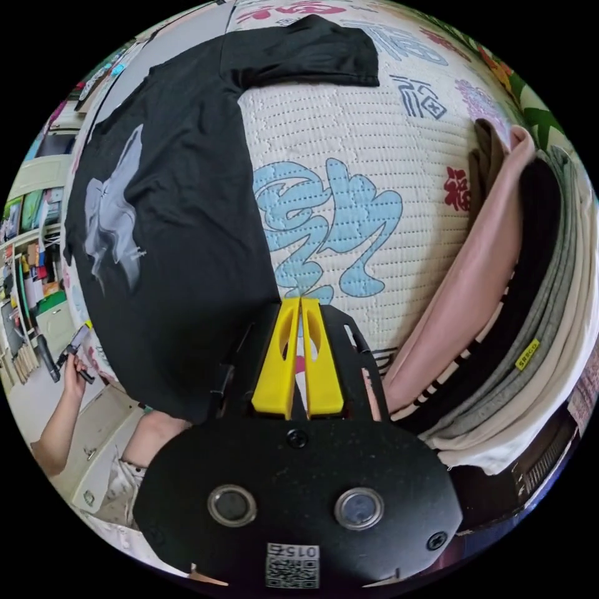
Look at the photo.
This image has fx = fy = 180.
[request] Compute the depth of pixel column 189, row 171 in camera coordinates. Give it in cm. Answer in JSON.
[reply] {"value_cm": 17.2}
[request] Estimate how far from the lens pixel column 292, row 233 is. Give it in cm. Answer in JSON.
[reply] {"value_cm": 20.5}
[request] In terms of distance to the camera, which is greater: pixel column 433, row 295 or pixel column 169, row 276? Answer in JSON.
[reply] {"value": "pixel column 169, row 276"}
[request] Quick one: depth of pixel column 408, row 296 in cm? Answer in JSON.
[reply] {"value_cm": 21.0}
